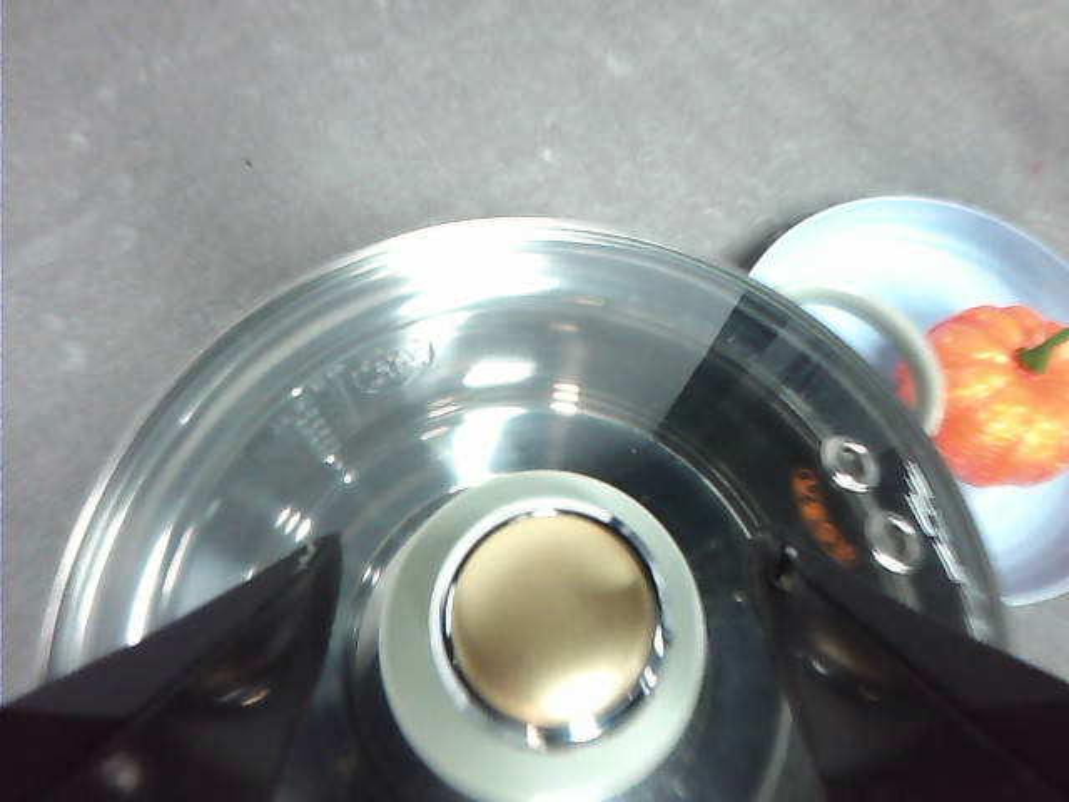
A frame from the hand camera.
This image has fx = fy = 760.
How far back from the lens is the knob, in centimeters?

13.9 centimeters

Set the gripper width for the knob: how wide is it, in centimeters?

3.8 centimeters

